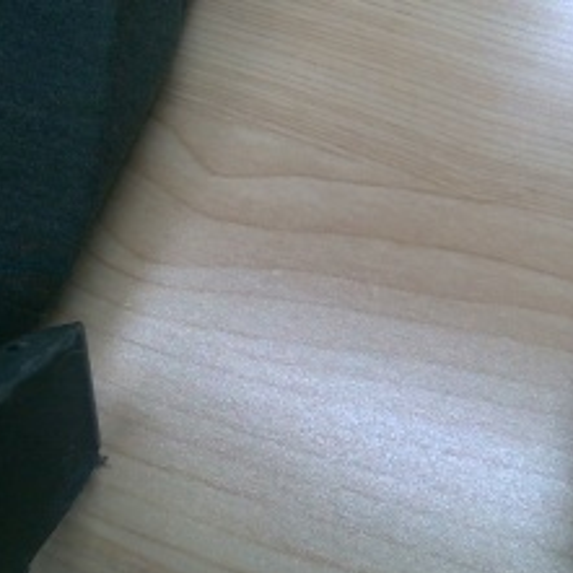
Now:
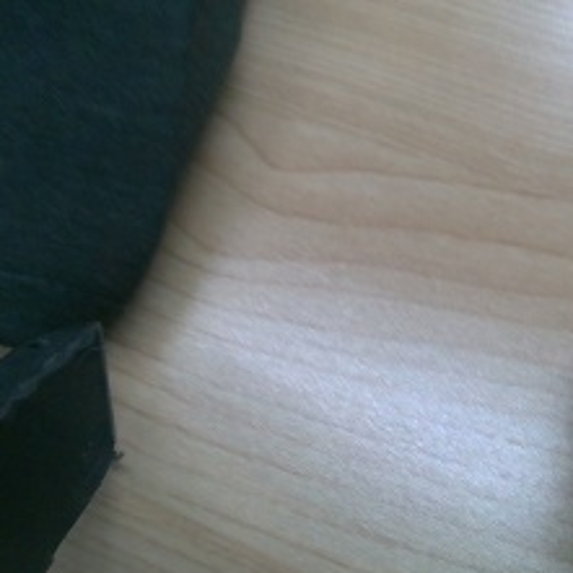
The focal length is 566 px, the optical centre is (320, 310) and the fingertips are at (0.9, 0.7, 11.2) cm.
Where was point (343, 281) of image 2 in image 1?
[278, 288]
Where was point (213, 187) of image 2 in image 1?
[147, 193]
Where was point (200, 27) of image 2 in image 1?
[129, 29]
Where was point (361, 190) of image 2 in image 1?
[300, 196]
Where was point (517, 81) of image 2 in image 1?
[461, 87]
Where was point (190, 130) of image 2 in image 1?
[117, 133]
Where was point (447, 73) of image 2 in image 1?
[390, 79]
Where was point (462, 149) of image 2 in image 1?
[404, 154]
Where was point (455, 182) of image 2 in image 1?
[395, 188]
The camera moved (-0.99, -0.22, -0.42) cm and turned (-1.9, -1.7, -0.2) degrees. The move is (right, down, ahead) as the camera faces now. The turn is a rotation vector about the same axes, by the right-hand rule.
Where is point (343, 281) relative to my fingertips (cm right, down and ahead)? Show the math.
Same point in image 1: (278, 288)
Lens distortion: small
With the camera's turn undone = (278, 288) rotated by (1.9, 1.7, 0.2) degrees = (295, 269)
Shift in x = 295 - 343 = -48 px
Pixels from centre = 295 - 320 = -25 px
Depth = (focal length * move right - pixels from centre * move ahead) / shift = (566 * (-0.99) - (-25) * (-0.42)) / (-48) = (-560.34 - 10.5) / (-48) = -570.84 / (-48) = 11.9 cm
Right of the camera = (x - centre x) * depth / focal length = (343 - 320) * 11.9 / 566 = 0.5 cm
Down from the camera = (y - centre y) * depth / focal length = (281 - 310) * 11.9 / 566 = -0.6 cm
Offset = (right, down, depth) - fingertips = (0.5, -0.6, 11.9) - (0.9, 0.7, 11.2) = (-0.4, -1.3, 0.7) cm
Would closing now pinch that exact spot? maybe
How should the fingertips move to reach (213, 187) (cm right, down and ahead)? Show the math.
Same point in image 1: (147, 193)
Lens distortion: small
With the camera's turn undone = (147, 193) rotated by (1.9, 1.7, 0.2) degrees = (164, 174)
Shift in x = 164 - 213 = -49 px
Pixels from centre = 164 - 320 = -156 px
Depth = (focal length * move right - pixels from centre * move ahead) / shift = (566 * (-0.99) - (-156) * (-0.42)) / (-49) = (-560.34 - 65.52) / (-49) = -625.86 / (-49) = 12.8 cm
Right of the camera = (x - centre x) * depth / focal length = (213 - 320) * 12.8 / 566 = -2.4 cm
Down from the camera = (y - centre y) * depth / focal length = (187 - 310) * 12.8 / 566 = -2.8 cm
Offset = (right, down, depth) - fingertips = (-2.4, -2.8, 12.8) - (0.9, 0.7, 11.2) = (-3.3, -3.5, 1.6) cm
Would closing now pinch that exact spot? no
